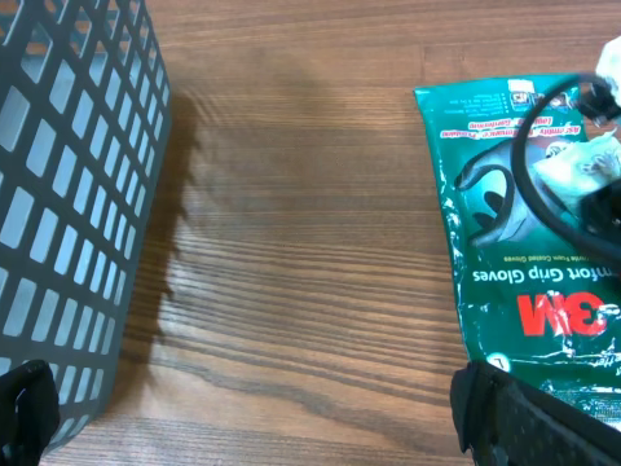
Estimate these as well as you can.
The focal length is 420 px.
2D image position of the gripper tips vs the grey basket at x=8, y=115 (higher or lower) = lower
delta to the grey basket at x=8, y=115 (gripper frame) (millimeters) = left by 107; up by 39; forward by 110
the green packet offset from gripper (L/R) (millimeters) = right by 216
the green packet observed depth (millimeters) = 300
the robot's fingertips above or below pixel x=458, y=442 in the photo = above
